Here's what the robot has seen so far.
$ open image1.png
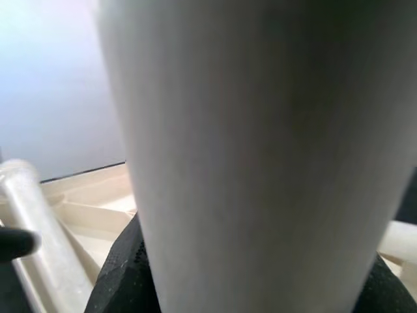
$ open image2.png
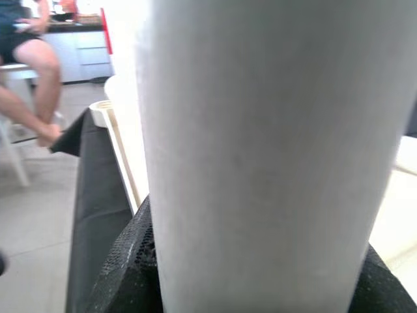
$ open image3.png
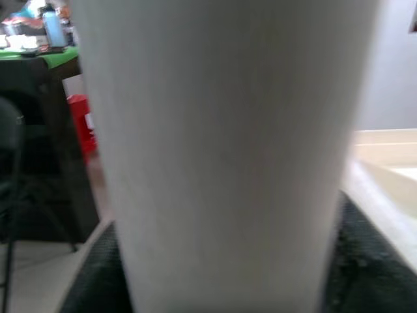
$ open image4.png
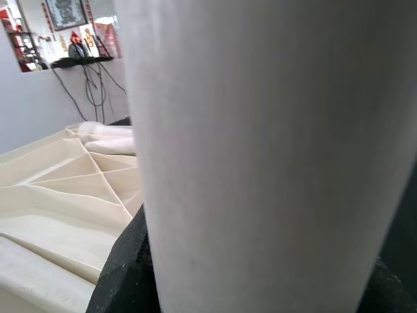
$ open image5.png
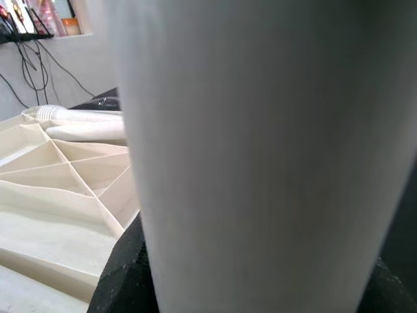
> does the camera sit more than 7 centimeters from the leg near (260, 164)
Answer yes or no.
no
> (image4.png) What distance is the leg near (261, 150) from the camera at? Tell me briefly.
Depth: 4.4 centimeters.
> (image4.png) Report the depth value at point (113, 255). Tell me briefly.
About 6.5 centimeters.
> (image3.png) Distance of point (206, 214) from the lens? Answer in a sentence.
Its depth is about 5.4 centimeters.
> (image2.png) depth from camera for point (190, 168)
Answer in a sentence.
The depth is 5.2 centimeters.
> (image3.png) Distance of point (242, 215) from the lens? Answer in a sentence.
The camera is 5.3 centimeters from point (242, 215).
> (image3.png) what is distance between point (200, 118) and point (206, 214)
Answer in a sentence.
It comes to 2.0 centimeters.
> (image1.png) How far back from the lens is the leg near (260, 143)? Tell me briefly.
Estimated at 4.5 centimeters.
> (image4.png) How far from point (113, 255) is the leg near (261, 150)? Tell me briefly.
Roughly 4.6 centimeters.
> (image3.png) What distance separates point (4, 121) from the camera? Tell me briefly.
Maybe 79.2 centimeters.
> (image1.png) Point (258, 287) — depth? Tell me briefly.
Around 5.8 centimeters.
